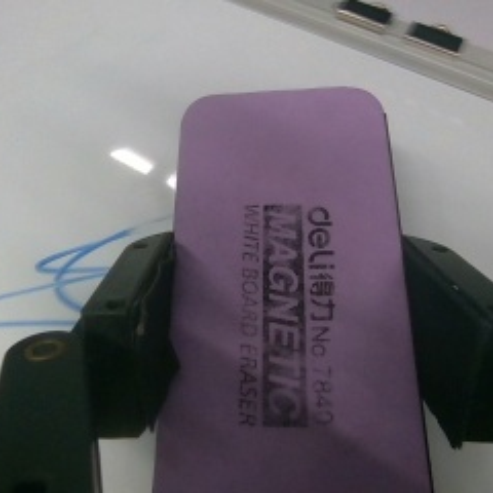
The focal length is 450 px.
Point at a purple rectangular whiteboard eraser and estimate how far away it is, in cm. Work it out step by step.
Pixel: (290, 418)
Edge pixels: (175, 290), (403, 290)
Size in the image = 403 - 175 = 228 px
Real size ≈ 4.2 cm
Distance from the camera = focal length * real size / size in the image = 450 * 4.2 / 228 = 8.3 cm
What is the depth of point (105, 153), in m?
0.141
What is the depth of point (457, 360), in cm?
7.0
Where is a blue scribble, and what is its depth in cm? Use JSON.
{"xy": [60, 266], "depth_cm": 12.8}
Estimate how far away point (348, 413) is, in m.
0.076
